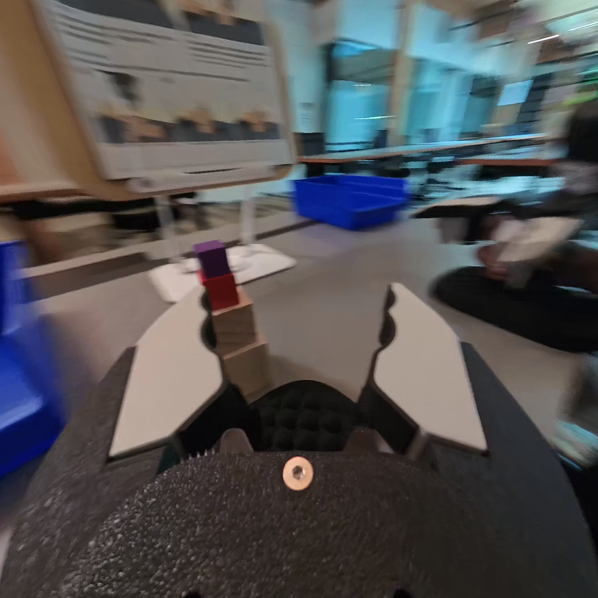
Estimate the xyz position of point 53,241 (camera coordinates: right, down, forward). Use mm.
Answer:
(-2034, -478, 2078)

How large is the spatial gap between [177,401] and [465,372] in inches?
3.29

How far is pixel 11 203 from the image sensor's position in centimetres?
126.3

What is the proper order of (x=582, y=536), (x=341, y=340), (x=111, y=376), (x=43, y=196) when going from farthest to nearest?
(x=43, y=196), (x=341, y=340), (x=111, y=376), (x=582, y=536)

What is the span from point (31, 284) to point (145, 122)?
371 mm

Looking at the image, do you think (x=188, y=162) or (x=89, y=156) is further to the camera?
(x=188, y=162)

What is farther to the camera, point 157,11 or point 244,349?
point 157,11

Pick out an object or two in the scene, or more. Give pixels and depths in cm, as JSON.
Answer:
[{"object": "purple cube", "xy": [213, 260], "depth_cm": 17.4}]

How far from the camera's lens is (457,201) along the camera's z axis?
1.031 ft

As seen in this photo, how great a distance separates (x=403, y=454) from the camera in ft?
0.221

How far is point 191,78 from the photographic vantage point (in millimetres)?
335

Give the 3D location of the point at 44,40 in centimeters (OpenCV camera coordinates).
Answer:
(-25.7, -26.1, 25.4)

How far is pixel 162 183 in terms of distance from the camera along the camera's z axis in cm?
32.6

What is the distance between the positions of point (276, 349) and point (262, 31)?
1.542 ft

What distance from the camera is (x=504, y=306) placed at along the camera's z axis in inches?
11.68

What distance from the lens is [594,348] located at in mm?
249

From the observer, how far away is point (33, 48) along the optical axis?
251 millimetres

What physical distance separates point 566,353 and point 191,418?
0.354 m
